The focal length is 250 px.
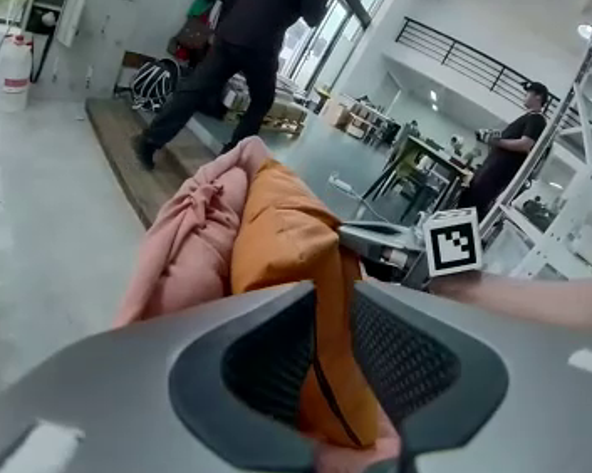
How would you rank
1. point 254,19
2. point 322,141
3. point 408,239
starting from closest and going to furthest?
1. point 408,239
2. point 254,19
3. point 322,141

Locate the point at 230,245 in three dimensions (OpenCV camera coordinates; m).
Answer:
(-0.086, 0.014, 0.343)

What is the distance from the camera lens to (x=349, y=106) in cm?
499.1

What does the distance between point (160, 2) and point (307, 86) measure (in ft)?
11.941

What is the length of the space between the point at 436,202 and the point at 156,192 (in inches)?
121.79

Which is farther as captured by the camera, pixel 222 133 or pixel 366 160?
pixel 366 160

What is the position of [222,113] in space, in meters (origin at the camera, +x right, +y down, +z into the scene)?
(-0.726, -1.119, 2.163)

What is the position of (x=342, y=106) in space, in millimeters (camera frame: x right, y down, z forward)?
(953, -2683, 4714)

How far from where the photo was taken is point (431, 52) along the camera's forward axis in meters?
4.767

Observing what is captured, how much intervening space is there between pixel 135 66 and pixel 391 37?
621.2cm

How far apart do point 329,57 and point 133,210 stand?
510.9 cm

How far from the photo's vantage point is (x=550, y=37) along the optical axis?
2.808 meters

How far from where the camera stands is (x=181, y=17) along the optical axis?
1.922m

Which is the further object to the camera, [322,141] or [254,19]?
[322,141]

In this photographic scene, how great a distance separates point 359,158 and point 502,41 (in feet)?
16.879

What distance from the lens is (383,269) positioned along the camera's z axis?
356mm

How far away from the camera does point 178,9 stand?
182.8 centimetres

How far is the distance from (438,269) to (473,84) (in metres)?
6.869

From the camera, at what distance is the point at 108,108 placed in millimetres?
1749

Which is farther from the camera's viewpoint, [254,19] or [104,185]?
[104,185]

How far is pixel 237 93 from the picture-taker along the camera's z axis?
2033 mm

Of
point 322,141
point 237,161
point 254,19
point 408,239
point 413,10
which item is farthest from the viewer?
point 413,10

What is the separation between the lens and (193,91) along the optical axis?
135.8 cm
